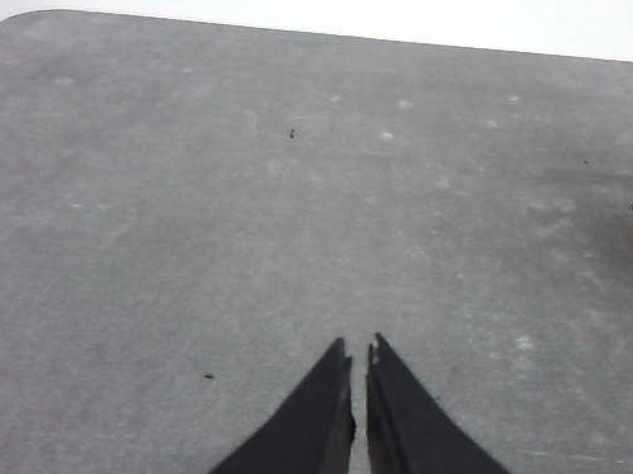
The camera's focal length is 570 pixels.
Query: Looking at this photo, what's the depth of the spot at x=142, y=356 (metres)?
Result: 0.266m
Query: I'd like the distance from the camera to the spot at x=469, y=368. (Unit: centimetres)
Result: 26.7cm
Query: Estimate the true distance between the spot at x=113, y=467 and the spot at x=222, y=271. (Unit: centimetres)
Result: 11.7cm
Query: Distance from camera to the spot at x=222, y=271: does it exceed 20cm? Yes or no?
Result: Yes
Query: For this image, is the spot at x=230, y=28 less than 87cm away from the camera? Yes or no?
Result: Yes
